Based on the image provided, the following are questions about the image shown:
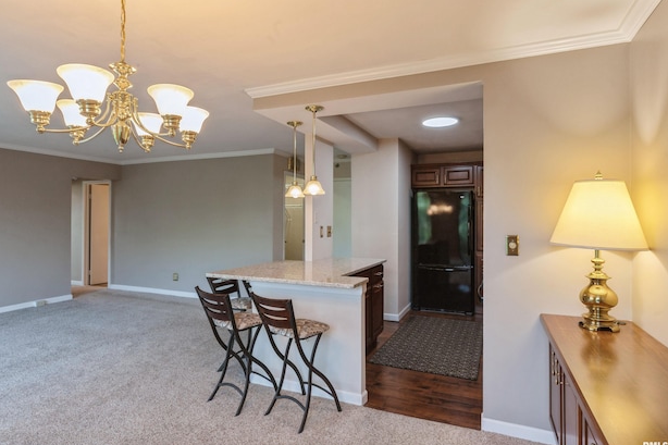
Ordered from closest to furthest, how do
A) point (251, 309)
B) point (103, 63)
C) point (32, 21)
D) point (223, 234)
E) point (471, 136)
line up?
point (32, 21), point (103, 63), point (251, 309), point (471, 136), point (223, 234)

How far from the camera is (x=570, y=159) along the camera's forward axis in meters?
2.18

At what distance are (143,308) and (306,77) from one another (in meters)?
4.44

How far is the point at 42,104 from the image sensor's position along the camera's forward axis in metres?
1.55

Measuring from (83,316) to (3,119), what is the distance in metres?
2.60

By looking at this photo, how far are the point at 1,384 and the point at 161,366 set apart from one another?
3.75 ft

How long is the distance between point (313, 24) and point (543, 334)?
2.17 m

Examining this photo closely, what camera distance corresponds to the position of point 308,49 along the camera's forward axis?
2306 mm

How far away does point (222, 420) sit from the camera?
2.46 m

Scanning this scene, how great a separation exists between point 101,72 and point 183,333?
350 cm

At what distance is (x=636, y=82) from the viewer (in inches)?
77.9

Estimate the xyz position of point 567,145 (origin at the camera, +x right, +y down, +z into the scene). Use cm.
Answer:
(133, -44, 218)

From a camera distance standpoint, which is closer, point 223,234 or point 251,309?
point 251,309

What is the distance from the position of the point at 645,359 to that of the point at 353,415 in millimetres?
1686

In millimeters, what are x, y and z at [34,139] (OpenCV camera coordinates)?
(-3987, -1100, 4993)

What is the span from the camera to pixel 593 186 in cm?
183

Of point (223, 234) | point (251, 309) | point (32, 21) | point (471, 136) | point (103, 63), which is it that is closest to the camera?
point (32, 21)

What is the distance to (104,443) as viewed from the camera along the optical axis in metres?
2.19

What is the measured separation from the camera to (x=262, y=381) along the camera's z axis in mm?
3033

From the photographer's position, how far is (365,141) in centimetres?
444

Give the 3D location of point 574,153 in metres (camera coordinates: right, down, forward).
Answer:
(1.37, -0.39, 2.17)

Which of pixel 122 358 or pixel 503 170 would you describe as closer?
pixel 503 170

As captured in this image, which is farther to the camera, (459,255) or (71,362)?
(459,255)
